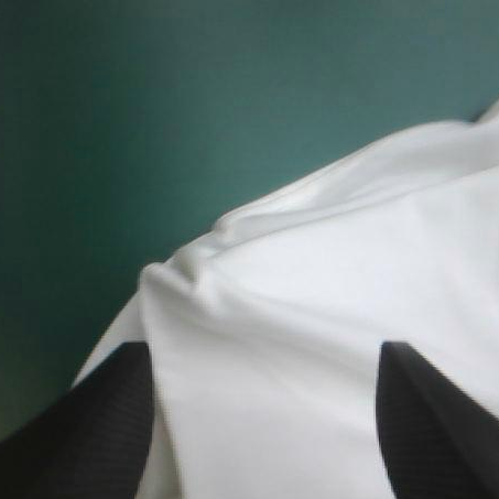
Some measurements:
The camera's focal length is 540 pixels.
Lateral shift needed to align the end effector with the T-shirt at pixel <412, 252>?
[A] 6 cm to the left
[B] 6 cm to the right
[B] 6 cm to the right
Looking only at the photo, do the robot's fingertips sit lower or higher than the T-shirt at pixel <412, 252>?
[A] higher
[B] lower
[B] lower
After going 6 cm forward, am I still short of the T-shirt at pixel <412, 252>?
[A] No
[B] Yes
[B] Yes
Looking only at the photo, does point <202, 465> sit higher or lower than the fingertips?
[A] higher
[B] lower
[B] lower
